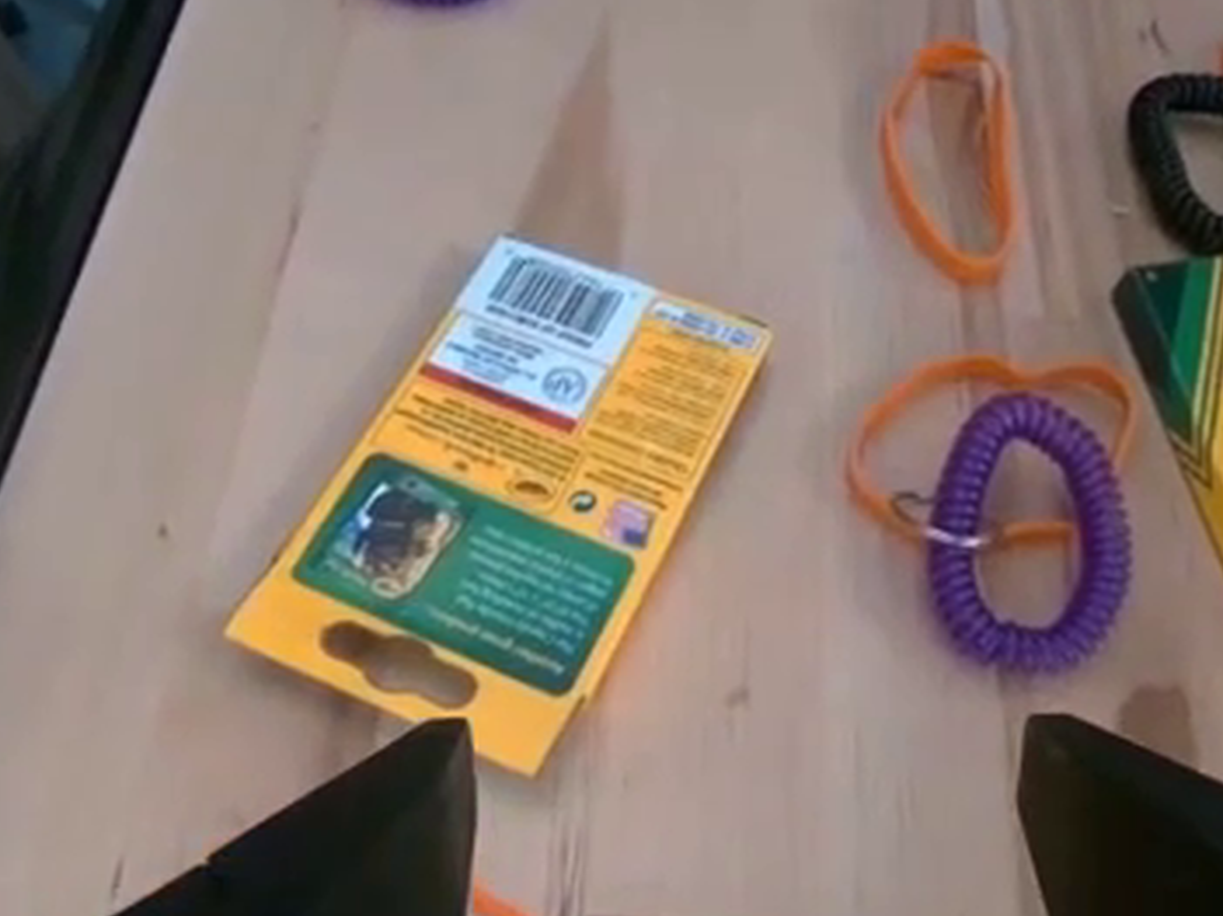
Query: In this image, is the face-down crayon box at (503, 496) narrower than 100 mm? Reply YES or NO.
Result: YES
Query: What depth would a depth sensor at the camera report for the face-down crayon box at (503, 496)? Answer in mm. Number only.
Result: 237
